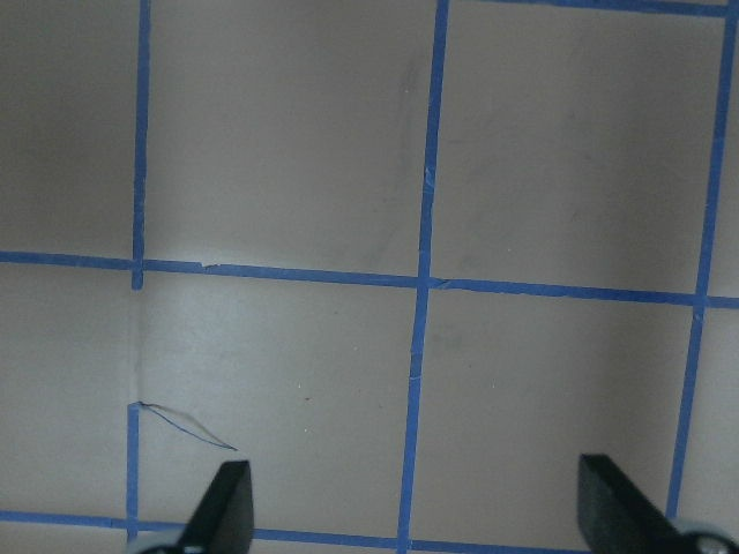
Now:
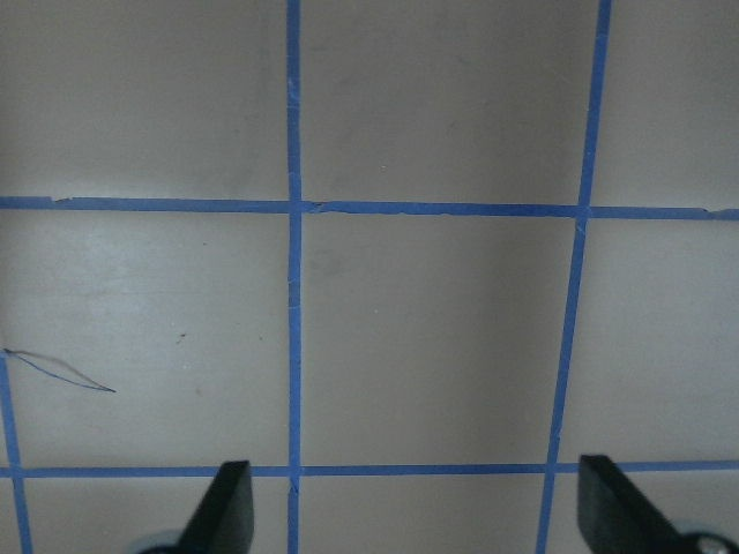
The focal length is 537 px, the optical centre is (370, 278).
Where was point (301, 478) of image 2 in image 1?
[409, 551]
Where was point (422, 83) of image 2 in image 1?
[549, 175]
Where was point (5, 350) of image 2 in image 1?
[139, 402]
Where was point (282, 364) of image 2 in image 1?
[397, 433]
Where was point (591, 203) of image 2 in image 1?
[709, 293]
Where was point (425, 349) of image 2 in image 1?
[539, 427]
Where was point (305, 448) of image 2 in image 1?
[414, 521]
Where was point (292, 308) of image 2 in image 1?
[412, 379]
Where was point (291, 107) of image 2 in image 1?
[427, 192]
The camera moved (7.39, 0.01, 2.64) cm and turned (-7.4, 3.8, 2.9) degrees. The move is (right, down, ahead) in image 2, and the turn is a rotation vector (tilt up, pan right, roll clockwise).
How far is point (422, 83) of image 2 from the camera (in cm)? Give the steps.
Match in image 1: (549, 175)
Lens distortion: small
Without the rotation = (549, 175) rotated by (7.4, -3.8, -2.9) degrees = (508, 95)
Disparity in x = 508 - 422 = 86 px
Pixels from centre = 508 - 370 = 138 px
Depth = (focal length * move right - pixels from centre * move ahead) / disparity = (537 * 7.39 - 138 * 2.64) / 86 = (3968.43 - 364.32) / 86 = 3604.11 / 86 = 41.9 cm
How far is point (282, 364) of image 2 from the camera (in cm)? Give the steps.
Match in image 1: (397, 433)
Lens distortion: small
Without the rotation = (397, 433) rotated by (7.4, -3.8, -2.9) degrees = (367, 359)
Disparity in x = 367 - 282 = 85 px
Pixels from centre = 367 - 370 = -3 px
Depth = (focal length * move right - pixels from centre * move ahead) / disparity = (537 * 7.39 - (-3) * 2.64) / 85 = (3968.43 - (-7.92)) / 85 = 3976.35 / 85 = 46.8 cm
